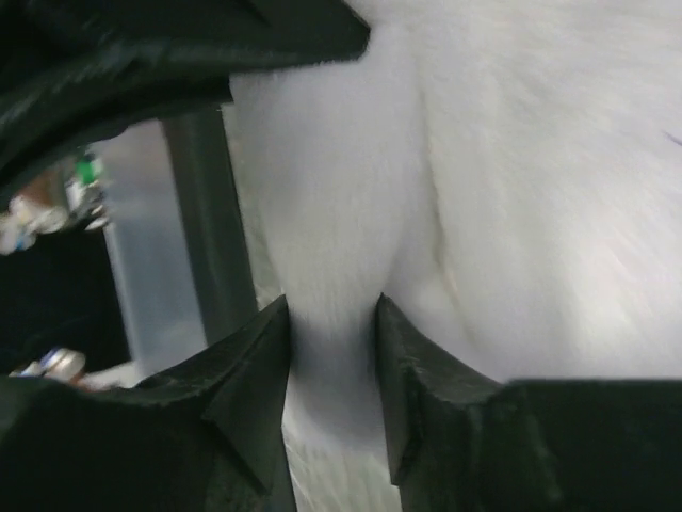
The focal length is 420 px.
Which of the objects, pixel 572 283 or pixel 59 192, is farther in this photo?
pixel 59 192

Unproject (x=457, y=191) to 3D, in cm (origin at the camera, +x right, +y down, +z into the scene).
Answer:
(3.6, -2.1, 14.2)

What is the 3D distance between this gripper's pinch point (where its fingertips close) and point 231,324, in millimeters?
218

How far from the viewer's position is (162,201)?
0.44 metres

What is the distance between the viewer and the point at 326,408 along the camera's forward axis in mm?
142

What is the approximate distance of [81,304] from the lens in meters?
0.90

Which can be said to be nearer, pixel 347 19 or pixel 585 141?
pixel 585 141

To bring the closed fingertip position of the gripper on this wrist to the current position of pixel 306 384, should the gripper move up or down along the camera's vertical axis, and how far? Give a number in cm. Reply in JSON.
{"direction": "down", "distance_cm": 2.6}

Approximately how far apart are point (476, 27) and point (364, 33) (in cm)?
3.6

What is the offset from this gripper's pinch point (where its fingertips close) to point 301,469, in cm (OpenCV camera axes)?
(-2.9, 13.5, 14.7)

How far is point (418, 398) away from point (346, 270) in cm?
7.9

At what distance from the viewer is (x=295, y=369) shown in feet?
0.47

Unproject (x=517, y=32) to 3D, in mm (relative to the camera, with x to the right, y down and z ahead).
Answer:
(47, -62, 115)

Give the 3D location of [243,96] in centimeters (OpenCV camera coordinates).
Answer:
(-3.6, -5.4, 14.3)

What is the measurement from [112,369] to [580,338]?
0.99 meters

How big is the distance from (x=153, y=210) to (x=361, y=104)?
395mm

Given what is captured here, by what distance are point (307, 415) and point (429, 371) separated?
0.08 m

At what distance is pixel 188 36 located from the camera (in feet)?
0.33

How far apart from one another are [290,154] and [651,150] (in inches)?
4.04

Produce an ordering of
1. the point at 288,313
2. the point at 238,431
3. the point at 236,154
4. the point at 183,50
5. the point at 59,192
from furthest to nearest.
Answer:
the point at 59,192, the point at 236,154, the point at 288,313, the point at 183,50, the point at 238,431

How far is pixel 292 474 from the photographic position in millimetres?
309

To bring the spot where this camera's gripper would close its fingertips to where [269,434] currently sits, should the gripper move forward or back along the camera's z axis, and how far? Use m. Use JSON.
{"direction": "back", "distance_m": 0.044}

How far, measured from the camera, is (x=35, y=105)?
0.270ft

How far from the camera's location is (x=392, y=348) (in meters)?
0.10

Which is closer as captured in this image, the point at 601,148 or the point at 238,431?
the point at 238,431

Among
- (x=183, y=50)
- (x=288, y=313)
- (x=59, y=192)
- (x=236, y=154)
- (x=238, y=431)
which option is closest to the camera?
(x=238, y=431)

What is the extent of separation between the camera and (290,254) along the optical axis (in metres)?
0.14
